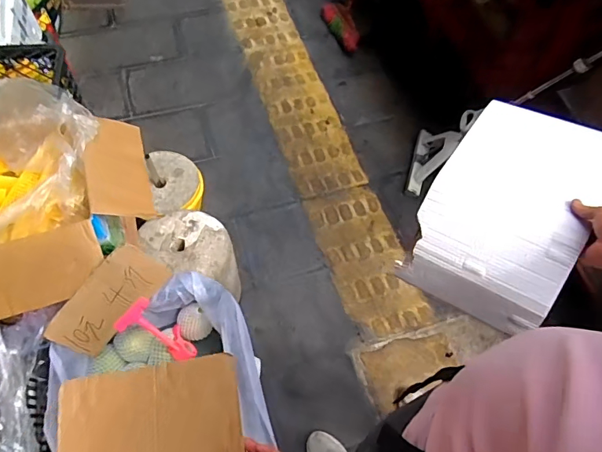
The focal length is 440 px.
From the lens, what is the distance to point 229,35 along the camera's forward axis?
232.0 centimetres

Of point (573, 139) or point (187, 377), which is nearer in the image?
point (187, 377)

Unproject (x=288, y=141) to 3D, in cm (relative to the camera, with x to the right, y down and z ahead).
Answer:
(-5.6, -37.6, 194.5)

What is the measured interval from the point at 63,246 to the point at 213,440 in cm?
46.7

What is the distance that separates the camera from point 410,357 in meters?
1.504

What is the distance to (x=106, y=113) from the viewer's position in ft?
6.512

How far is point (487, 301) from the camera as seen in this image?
735mm

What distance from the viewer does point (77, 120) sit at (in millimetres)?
899

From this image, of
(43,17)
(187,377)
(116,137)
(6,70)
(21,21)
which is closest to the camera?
(187,377)

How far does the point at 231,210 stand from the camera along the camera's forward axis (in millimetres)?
1824

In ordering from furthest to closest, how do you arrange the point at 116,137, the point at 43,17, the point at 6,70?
the point at 43,17 → the point at 6,70 → the point at 116,137

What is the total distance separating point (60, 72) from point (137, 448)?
1171 millimetres

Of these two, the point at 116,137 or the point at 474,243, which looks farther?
the point at 116,137

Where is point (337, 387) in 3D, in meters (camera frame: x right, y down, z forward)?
(0.119, 0.532, 1.444)

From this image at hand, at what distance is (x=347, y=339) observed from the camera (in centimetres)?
151.6

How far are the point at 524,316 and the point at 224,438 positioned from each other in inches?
19.57

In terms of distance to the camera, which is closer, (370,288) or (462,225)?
(462,225)

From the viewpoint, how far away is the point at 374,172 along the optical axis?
6.175ft

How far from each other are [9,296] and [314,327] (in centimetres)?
96.0

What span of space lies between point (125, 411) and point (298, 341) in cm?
86.8

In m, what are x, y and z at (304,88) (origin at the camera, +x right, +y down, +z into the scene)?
(0.015, -0.661, 2.096)

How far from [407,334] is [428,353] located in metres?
0.093

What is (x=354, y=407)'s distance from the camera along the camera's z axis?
1425 mm
